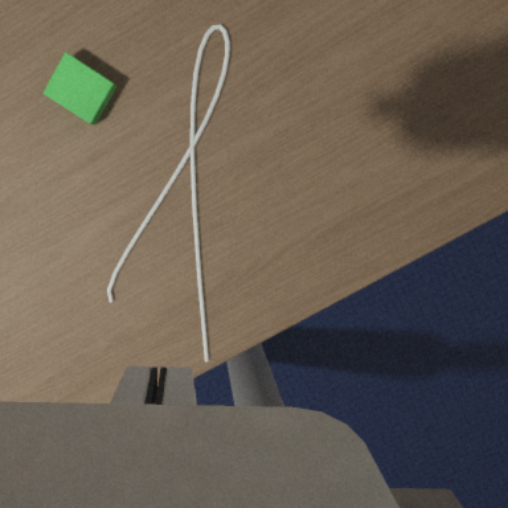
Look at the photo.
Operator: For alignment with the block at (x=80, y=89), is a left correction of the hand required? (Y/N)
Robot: Y
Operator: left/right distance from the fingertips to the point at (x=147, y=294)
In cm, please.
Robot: Centering the tool tip on the point at (x=147, y=294) calls for a sideways translation of 3.5 cm left.
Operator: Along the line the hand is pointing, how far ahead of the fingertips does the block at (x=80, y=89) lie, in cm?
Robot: The gripper's remaining advance to be level with the block at (x=80, y=89) is 27.1 cm.
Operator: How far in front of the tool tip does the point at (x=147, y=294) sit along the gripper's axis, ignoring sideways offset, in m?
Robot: To be level with the point at (x=147, y=294), the gripper must still advance 0.288 m.
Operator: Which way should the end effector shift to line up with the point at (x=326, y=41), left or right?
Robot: The lateral correction needed for the point at (x=326, y=41) is to the right.
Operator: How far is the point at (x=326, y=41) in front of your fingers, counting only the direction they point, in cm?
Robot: The axial distance from the jaws to the point at (x=326, y=41) is 29.8 cm.
